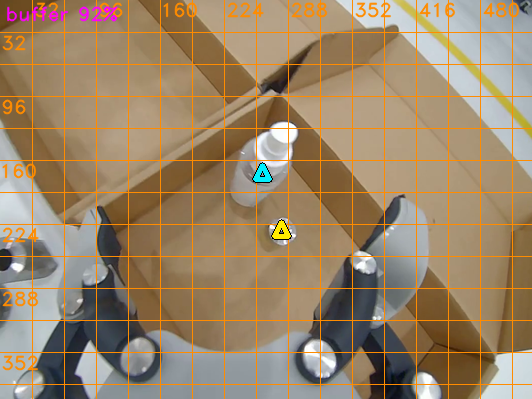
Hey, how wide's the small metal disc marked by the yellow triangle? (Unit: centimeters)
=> 3.0 centimeters
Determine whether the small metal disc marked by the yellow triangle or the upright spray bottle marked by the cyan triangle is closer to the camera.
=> the upright spray bottle
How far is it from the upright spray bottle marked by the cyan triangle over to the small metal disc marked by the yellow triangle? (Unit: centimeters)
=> 10.9 centimeters
